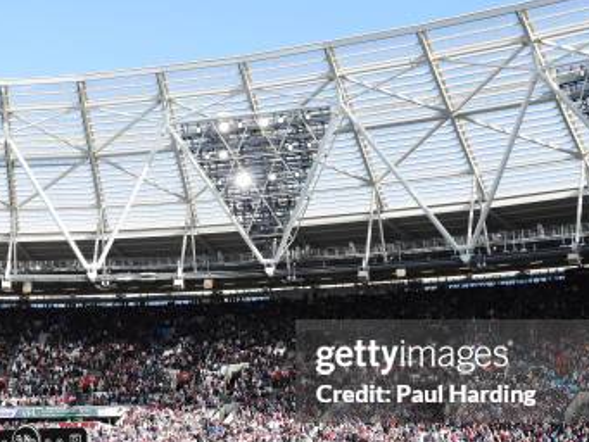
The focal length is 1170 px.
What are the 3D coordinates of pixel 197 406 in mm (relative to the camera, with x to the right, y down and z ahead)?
(-5763, 11096, 69541)

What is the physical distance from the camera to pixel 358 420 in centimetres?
6255

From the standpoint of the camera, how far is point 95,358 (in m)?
75.0

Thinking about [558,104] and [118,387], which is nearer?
[558,104]

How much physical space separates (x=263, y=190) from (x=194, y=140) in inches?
175

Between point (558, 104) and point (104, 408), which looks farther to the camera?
point (104, 408)

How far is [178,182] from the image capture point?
66.0 m

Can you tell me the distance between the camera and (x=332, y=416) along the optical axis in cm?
6435

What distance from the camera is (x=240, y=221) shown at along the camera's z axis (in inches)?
2484

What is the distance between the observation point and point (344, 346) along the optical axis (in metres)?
67.2

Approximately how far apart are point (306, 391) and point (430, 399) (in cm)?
840

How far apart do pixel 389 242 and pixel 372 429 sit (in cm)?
1272

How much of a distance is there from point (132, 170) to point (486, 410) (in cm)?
2295

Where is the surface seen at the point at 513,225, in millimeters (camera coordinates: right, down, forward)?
(12135, 256, 66268)

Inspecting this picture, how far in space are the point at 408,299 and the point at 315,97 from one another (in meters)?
17.9

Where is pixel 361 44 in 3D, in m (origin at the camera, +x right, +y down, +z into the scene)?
(3.16, -8.36, 56.03)

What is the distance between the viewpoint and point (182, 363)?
73.8 meters

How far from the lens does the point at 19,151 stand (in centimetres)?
6363

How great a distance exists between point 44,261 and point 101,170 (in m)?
11.8

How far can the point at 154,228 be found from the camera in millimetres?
69073
